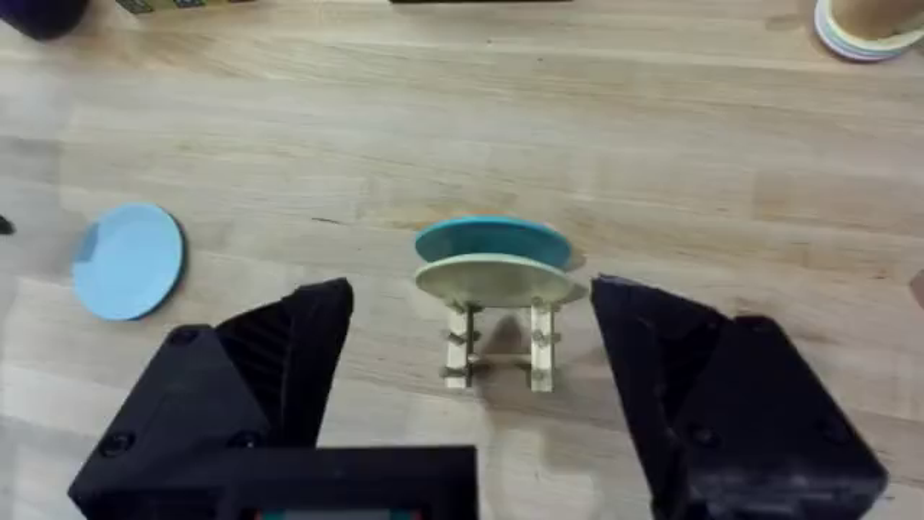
The light blue plate at (126, 266): how wide?
about 11.7 cm

I want to know how far the light blue plate at (126, 266) is from the camera.
about 50.7 cm

